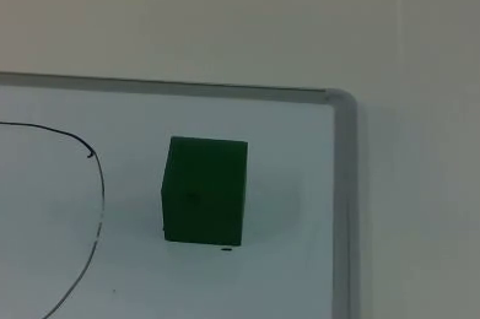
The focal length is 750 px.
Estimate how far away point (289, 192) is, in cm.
52.2
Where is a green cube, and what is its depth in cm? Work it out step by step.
Pixel: (204, 188)
Edge pixels: (199, 243), (207, 139)
Span in the image = √((207 − 199)² + (243 − 139)²) = 104 px
Actual span ≈ 6.7 cm
Depth = focal length × actual span / span in the image = 750 × 6.7 / 104 = 48.3 cm
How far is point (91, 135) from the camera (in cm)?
56.2
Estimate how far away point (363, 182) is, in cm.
53.2
